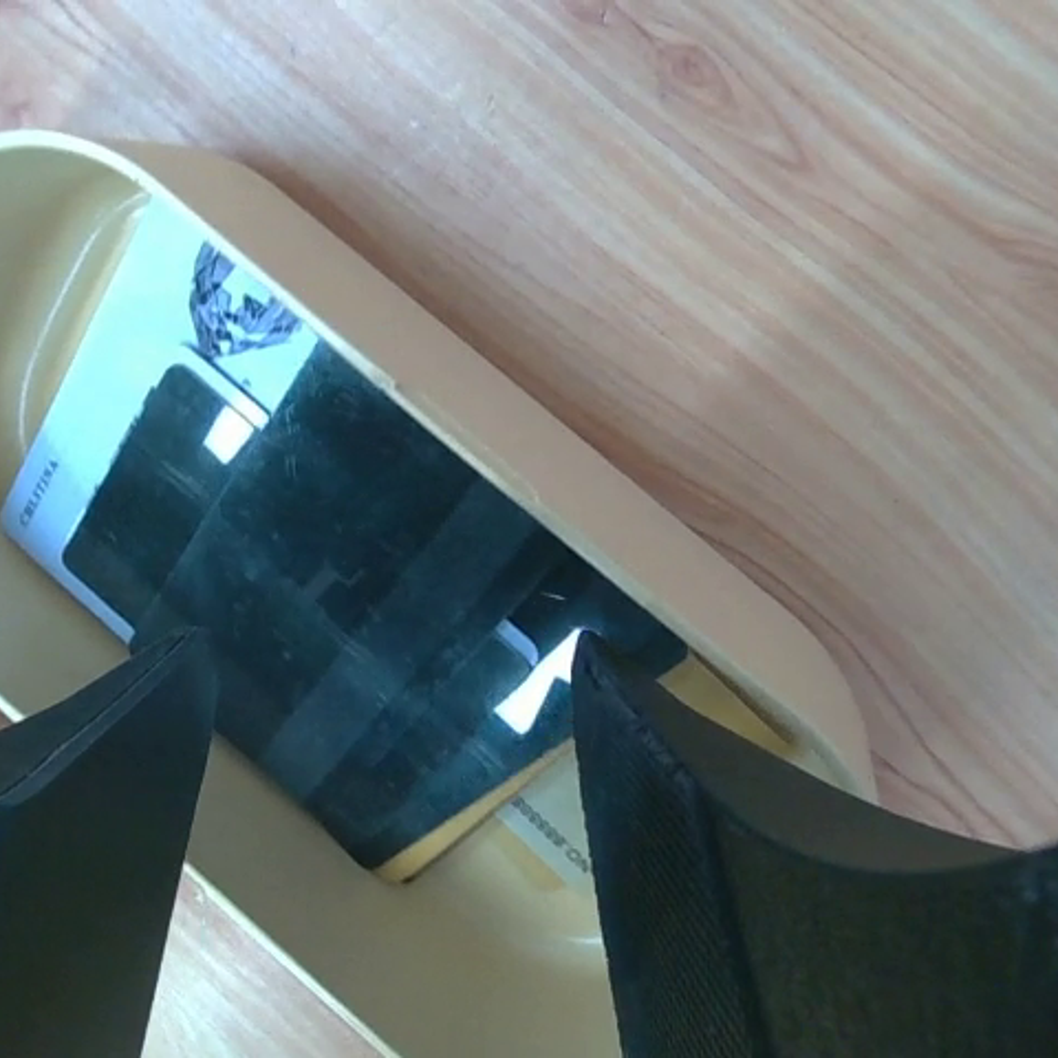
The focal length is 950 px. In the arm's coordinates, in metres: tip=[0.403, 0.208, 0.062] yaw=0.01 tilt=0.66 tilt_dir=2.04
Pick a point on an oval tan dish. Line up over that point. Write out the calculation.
Oval tan dish: at (459, 957)
Spot straight below the gripper: (428, 601)
Error right in the image ≈ 0.007 m
Error up in the image ≈ -0.074 m
Image right, in the arm's axes = (cos(yaw), sin(yaw)) = (cos(0.01), sin(0.01)) = (1.000, 0.010)
Image up, in the arm's axes = (-sin(yaw), cos(yaw)) = (-0.010, 1.000)
Move = error right × image right + error up × image up = 0.007 × (1.000, 0.010) + (-0.074) × (-0.010, 1.000) = (0.008, -0.074) m
New position = tip + move = (0.403, 0.208) + (0.008, -0.074) = (0.411, 0.134) m
Distance to move = √(0.008² + (-0.074)²) = 0.074 m
Already lined up (within 0.02 m)? 0.074 ≥ 0.02, so no
